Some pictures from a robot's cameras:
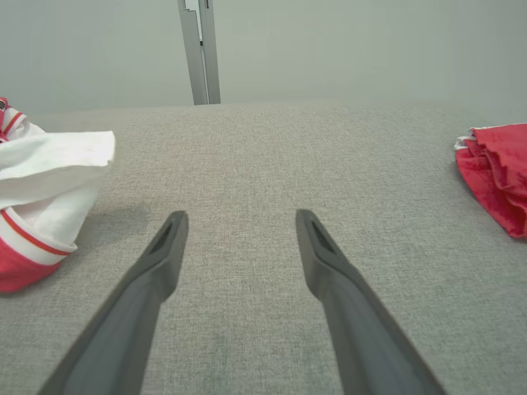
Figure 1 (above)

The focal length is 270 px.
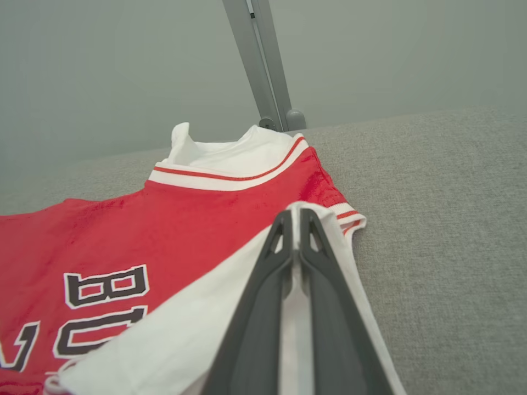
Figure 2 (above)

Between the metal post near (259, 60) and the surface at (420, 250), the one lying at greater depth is the metal post near (259, 60).
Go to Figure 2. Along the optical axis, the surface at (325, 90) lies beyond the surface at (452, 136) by 26.3 centimeters.
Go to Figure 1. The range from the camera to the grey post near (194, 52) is 57.4 centimeters.
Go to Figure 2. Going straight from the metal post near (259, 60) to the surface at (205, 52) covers 9.2 centimeters.
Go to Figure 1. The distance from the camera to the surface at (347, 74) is 63.8 centimeters.
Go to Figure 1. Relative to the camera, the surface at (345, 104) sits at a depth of 38.1 centimeters.
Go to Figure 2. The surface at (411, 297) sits 13.5 centimeters from the camera.
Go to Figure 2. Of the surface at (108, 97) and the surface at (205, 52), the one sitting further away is the surface at (108, 97).
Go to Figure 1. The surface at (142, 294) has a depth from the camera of 6.8 centimeters.
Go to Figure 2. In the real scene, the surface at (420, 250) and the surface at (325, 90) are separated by 39.3 centimeters, point to point.
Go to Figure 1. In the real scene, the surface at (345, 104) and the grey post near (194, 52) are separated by 37.9 centimeters, point to point.
